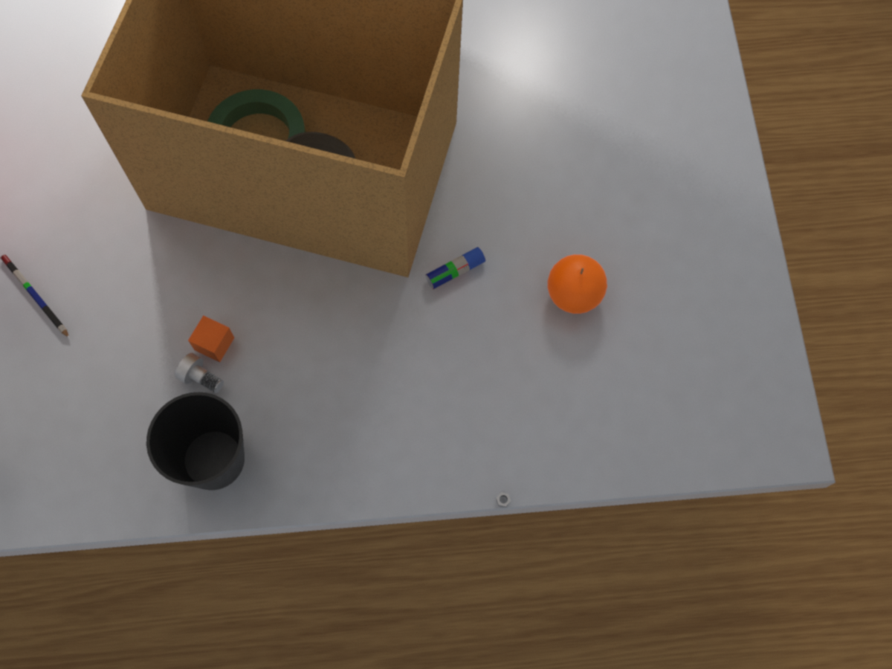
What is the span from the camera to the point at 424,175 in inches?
38.81

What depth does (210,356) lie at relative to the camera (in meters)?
1.030

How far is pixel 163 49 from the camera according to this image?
1019mm

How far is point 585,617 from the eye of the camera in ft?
5.116

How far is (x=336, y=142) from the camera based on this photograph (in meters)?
1.099

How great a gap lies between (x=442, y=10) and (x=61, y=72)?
0.485m

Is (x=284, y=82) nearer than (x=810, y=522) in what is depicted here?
Yes

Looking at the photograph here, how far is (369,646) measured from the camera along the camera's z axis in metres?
1.538

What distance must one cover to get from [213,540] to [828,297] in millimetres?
1127

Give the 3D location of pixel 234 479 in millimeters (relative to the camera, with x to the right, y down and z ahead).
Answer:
(-209, 143, 984)

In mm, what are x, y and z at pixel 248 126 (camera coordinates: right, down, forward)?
(-224, -236, 1130)

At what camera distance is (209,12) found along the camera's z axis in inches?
41.72

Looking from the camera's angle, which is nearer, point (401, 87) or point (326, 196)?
point (326, 196)

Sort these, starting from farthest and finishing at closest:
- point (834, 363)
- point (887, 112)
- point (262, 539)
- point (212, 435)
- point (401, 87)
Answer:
point (887, 112), point (834, 363), point (262, 539), point (401, 87), point (212, 435)

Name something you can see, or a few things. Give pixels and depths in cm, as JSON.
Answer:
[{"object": "bolt", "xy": [197, 373], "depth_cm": 100.8}, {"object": "block", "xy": [211, 338], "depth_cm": 101.3}]

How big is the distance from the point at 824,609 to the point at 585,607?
0.378m

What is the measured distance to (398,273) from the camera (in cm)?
107.1

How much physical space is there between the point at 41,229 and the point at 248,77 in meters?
0.288
